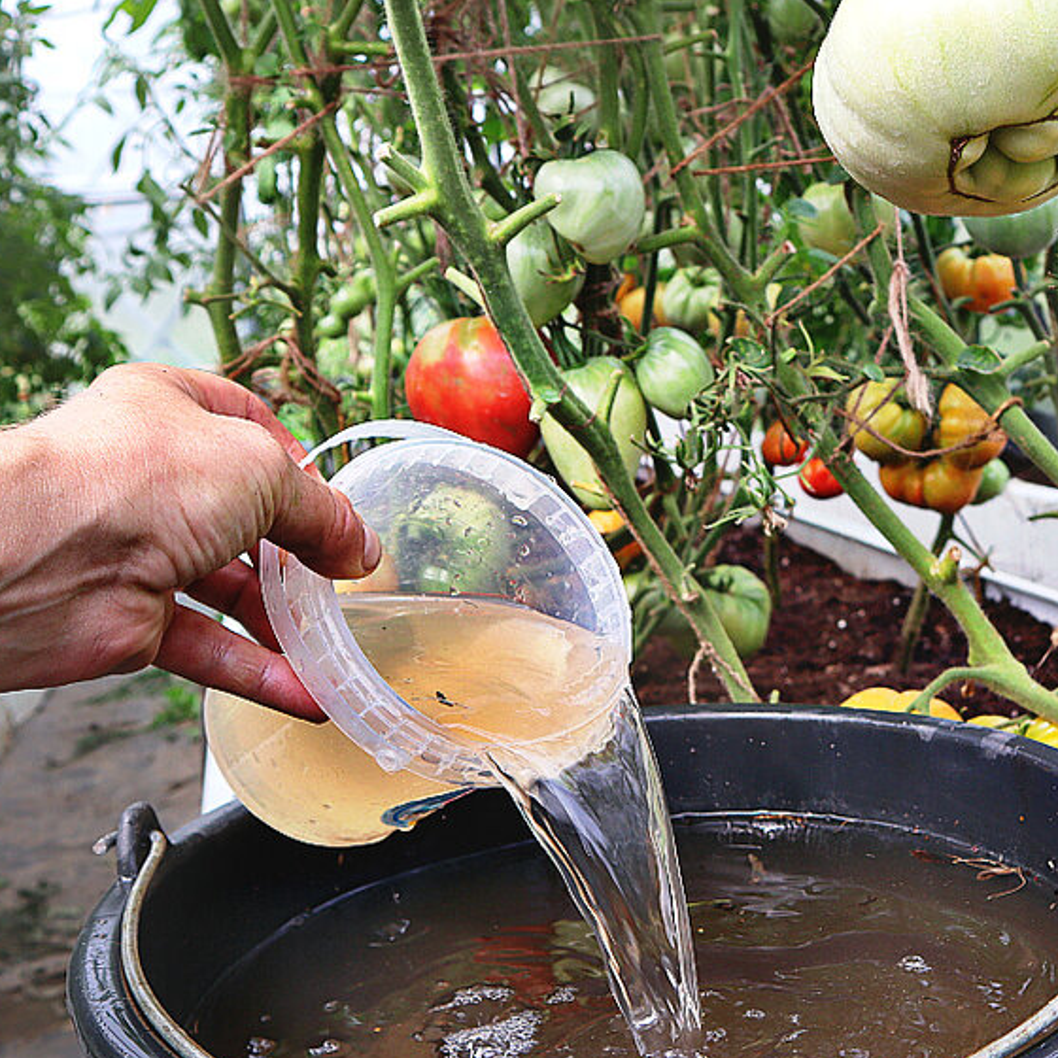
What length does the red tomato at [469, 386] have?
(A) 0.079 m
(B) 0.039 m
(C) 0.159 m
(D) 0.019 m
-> (A)
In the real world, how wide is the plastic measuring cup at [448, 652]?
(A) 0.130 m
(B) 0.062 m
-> (A)
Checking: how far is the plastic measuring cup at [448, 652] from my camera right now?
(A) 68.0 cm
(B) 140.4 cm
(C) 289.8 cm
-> (A)
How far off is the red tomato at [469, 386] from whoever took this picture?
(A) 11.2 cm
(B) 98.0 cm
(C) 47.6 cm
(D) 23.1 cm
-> (B)
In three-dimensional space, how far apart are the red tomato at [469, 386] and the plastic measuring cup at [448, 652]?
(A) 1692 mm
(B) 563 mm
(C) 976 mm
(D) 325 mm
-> (D)
